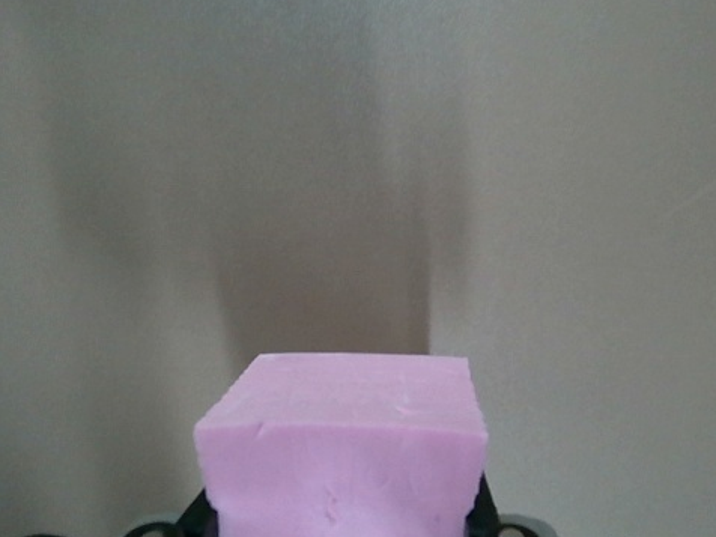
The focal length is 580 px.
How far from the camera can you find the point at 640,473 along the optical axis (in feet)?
0.74

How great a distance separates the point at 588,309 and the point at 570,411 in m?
0.04

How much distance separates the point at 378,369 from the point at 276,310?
70 millimetres

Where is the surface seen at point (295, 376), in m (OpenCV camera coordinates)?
(-0.016, 0.028, 0.151)

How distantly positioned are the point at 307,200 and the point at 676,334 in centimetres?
15.0

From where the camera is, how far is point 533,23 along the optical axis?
204 mm

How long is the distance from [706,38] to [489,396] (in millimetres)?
153

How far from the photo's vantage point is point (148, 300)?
0.22m

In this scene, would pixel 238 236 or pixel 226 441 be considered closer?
pixel 226 441

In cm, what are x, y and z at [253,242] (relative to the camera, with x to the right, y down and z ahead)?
(-3.8, -0.9, 21.3)

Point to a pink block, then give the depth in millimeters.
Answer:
(342,497), 125 millimeters

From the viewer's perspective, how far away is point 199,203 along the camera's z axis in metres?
0.21

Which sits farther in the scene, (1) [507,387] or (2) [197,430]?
(1) [507,387]

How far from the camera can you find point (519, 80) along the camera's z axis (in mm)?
206

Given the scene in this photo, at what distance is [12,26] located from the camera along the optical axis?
20.4 cm

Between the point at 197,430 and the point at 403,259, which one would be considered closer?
the point at 197,430

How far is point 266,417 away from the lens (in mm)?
126

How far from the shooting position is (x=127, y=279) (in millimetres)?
215
